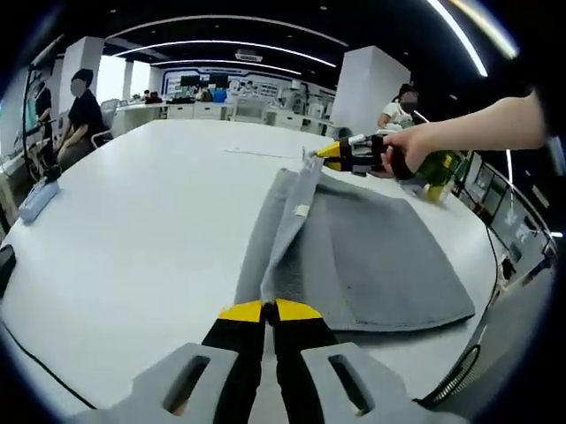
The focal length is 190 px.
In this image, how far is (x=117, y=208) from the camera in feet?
0.629

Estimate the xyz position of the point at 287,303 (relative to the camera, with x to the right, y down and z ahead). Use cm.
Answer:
(0.7, 5.1, 9.9)

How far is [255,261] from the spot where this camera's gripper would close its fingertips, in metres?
0.055

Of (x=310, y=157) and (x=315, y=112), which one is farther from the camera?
(x=315, y=112)

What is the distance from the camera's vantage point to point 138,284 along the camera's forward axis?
0.123m

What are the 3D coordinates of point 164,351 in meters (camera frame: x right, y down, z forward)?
(-0.080, 0.097, 0.088)

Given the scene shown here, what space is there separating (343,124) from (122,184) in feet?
12.338

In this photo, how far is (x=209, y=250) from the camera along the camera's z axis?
0.592ft

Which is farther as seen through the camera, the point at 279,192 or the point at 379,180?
the point at 379,180

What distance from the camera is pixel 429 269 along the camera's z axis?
0.664ft

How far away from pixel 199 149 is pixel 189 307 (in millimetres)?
412

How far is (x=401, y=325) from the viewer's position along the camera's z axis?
0.131 m

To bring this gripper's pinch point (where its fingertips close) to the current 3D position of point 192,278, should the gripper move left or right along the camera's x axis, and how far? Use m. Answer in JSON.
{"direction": "left", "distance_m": 0.072}

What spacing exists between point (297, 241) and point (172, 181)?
229 mm

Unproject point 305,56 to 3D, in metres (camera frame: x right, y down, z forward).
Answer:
(0.830, -4.467, 3.799)

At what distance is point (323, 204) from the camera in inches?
11.82

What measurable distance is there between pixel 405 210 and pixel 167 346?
18.62 inches

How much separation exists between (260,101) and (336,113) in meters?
1.866

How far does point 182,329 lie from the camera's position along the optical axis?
107 millimetres

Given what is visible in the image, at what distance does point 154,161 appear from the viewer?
13.21 inches

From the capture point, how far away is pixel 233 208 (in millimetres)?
250

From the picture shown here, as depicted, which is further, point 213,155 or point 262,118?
point 262,118

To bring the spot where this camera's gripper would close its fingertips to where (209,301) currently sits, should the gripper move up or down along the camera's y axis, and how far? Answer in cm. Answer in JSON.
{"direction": "down", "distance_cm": 2.1}

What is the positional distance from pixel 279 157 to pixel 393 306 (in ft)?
1.420

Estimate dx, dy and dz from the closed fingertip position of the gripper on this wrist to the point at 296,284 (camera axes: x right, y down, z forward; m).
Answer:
(0.021, 0.011, 0.032)

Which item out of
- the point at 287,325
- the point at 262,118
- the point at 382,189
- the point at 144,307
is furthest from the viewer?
the point at 262,118

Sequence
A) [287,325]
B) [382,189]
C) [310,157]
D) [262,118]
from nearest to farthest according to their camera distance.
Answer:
[287,325] < [310,157] < [382,189] < [262,118]
